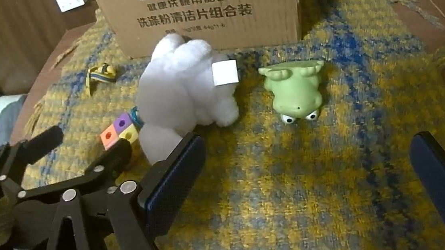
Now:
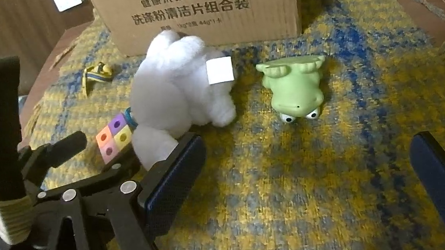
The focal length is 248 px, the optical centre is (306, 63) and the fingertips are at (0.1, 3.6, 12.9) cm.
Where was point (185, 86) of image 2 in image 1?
[191, 87]
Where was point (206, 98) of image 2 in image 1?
[211, 99]
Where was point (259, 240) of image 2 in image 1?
[261, 233]
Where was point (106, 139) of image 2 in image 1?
[111, 137]
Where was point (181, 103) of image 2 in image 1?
[187, 104]
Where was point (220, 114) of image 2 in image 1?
[224, 115]
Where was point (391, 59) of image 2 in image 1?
[386, 65]
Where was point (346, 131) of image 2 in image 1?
[344, 132]
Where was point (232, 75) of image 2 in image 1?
[237, 77]
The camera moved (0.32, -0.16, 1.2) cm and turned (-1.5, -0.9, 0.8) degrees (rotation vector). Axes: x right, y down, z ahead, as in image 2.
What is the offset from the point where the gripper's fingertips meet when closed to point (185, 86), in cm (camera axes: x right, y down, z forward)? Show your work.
In image 1: (191, 87)
Lens distortion: too large to triangulate
Depth ≈ 16.4 cm
Right of the camera ≈ -8.8 cm
Down from the camera ≈ 1.6 cm
From the fingertips = (right, down, depth) - fingertips = (-8.8, 1.6, 16.4) - (0.1, 3.6, 12.9) = (-8.9, -2.0, 3.5) cm
Between the fingers? no
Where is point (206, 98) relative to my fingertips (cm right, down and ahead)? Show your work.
In image 1: (211, 99)
Lens distortion: too large to triangulate
Depth ≈ 17.0 cm
Right of the camera ≈ -7.4 cm
Down from the camera ≈ 2.6 cm
From the fingertips = (right, down, depth) - fingertips = (-7.4, 2.6, 17.0) - (0.1, 3.6, 12.9) = (-7.5, -1.0, 4.1) cm
Between the fingers? no
